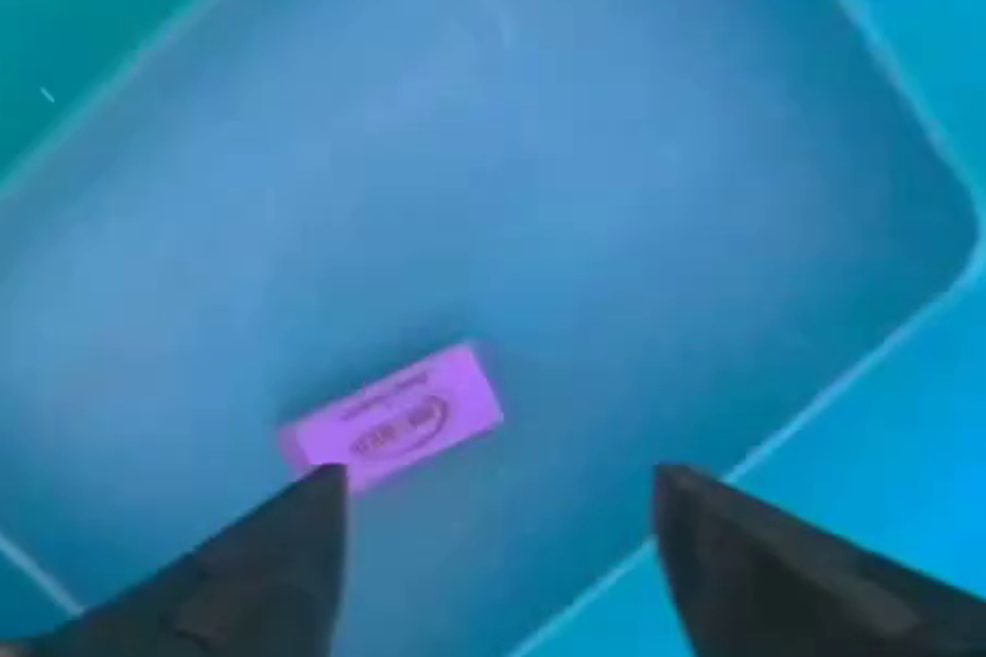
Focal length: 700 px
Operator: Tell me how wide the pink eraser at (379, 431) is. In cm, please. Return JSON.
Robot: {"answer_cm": 2.1}
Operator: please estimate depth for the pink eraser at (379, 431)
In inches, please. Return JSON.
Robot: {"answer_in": 6.3}
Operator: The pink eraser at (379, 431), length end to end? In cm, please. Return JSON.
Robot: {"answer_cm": 4.9}
